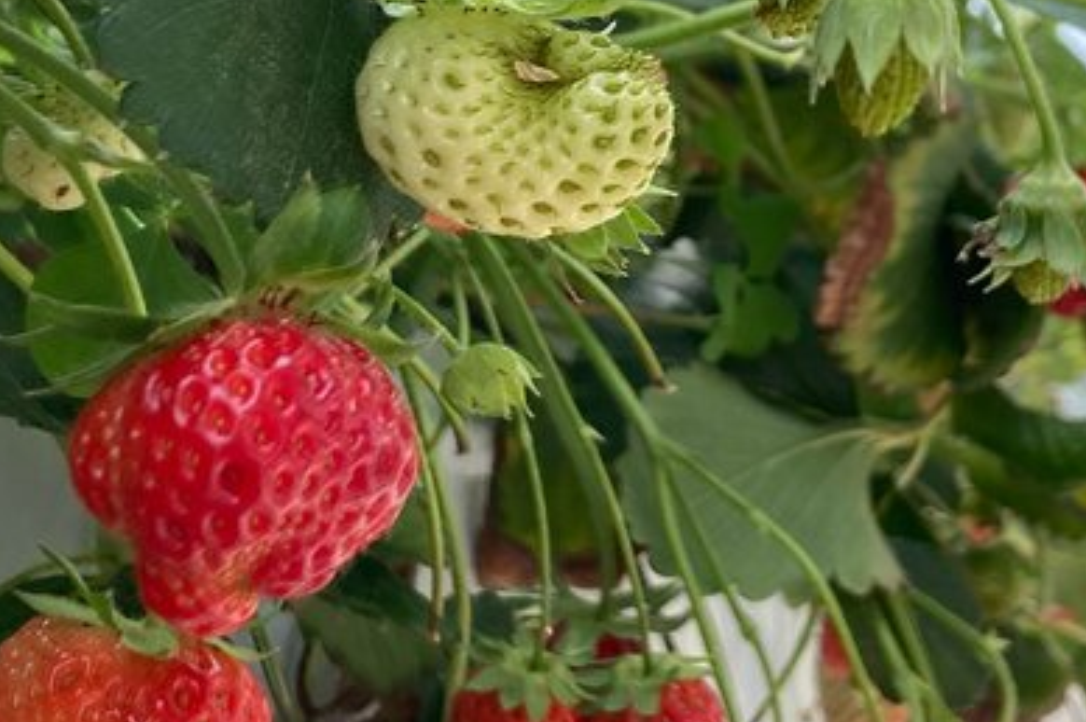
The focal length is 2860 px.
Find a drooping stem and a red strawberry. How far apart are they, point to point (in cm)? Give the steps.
Drooping stem: at (76, 177), depth ≈ 34.1 cm
Red strawberry: at (244, 465), depth ≈ 31.7 cm
Offset across the image ≈ 4.3 cm
Depth offset = 34.1 − 31.7 = 2.4 cm
Distance = √(offset across the image² + depth offset²) = √(4.3² + 2.4²) = 4.9 cm
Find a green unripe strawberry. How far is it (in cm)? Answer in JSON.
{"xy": [513, 121], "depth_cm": 31.7}
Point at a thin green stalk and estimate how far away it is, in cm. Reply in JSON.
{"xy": [457, 675], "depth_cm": 45.7}
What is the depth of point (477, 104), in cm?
31.4
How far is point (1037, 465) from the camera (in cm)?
65.3
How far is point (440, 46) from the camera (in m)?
0.32
